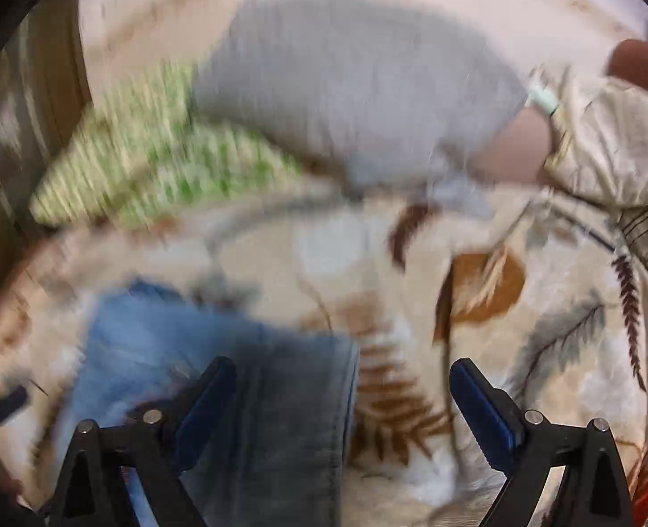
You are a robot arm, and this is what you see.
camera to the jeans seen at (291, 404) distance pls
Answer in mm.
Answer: around 123mm
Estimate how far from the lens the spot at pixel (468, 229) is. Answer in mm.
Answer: around 306mm
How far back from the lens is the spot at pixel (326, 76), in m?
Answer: around 0.321m
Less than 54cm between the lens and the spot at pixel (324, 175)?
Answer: yes
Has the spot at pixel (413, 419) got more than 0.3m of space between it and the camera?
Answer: no
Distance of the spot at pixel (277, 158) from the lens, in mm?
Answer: around 406mm
